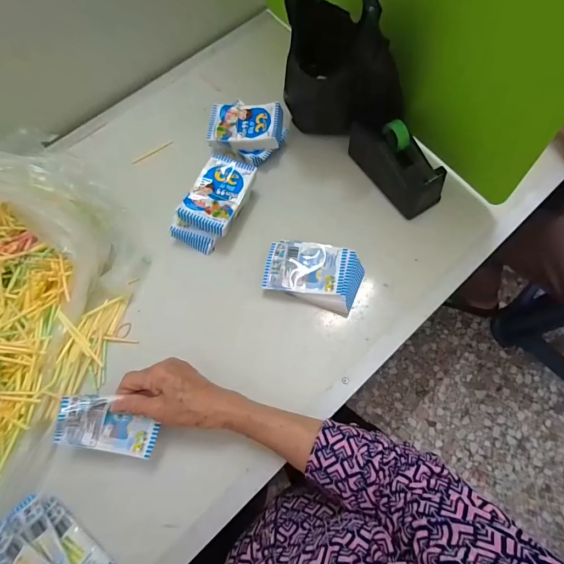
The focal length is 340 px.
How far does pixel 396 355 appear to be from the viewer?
1.027 meters

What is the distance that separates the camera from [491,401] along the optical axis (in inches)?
36.89

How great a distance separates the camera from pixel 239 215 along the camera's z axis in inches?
20.55

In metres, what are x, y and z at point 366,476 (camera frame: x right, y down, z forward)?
(0.083, 0.187, 0.326)

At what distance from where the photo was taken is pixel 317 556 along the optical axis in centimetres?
29.3

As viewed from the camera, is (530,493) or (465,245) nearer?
(465,245)

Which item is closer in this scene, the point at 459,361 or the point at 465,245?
the point at 465,245

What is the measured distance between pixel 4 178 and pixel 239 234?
25.8cm

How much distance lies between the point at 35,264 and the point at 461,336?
3.414 ft

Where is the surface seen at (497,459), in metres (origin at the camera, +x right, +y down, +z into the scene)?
(0.588, 0.484, 0.885)

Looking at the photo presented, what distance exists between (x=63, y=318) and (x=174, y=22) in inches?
19.40

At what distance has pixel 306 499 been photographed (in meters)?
0.416

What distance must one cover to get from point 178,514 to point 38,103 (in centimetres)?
65.6

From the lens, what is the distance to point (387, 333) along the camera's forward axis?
0.428 metres

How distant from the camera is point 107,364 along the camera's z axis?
1.518 feet

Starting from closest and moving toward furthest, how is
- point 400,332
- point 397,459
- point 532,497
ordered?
1. point 397,459
2. point 400,332
3. point 532,497

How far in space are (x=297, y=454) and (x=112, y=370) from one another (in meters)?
0.259

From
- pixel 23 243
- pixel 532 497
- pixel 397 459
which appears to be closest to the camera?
pixel 397 459

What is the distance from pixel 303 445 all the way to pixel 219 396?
0.099 meters

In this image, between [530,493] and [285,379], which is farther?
[530,493]

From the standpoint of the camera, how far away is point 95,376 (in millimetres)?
459

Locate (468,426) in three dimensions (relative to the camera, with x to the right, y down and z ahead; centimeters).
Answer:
(52.8, 40.8, 92.2)

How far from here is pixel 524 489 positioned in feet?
2.789
